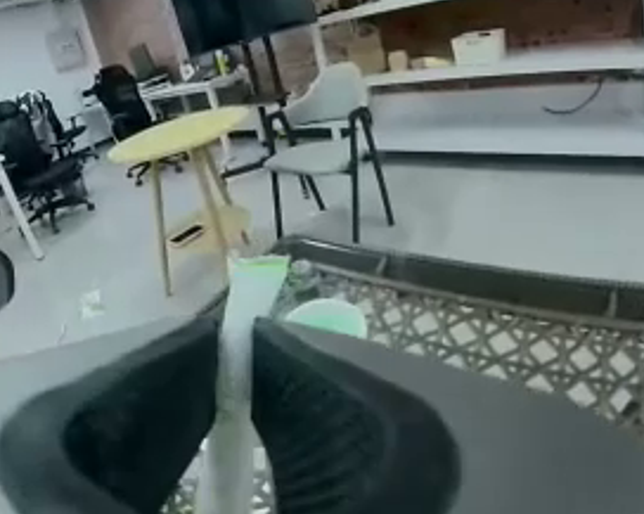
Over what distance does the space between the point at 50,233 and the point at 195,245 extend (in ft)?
6.36

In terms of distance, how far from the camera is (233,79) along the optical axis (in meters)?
2.90

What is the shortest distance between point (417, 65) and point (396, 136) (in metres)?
0.56

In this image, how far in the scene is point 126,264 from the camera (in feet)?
6.29

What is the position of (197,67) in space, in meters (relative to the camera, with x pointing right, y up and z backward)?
(-1.251, 1.927, -3.172)

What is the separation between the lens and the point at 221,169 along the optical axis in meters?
2.85

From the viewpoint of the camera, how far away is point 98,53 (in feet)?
14.27

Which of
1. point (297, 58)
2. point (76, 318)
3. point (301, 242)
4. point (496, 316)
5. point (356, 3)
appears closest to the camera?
point (496, 316)

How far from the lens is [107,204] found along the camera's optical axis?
9.024 ft

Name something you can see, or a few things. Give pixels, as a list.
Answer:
- straw (214,484)

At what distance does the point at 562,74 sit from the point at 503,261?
1.48 meters

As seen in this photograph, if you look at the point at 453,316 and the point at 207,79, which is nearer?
the point at 453,316

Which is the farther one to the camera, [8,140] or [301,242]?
[8,140]

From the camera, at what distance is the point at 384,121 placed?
8.565 ft

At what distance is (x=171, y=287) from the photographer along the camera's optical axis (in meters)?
1.69

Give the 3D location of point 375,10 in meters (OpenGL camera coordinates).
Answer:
(0.368, 1.353, -1.736)

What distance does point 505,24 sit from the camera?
1.94 m

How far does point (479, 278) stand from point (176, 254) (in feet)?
5.81
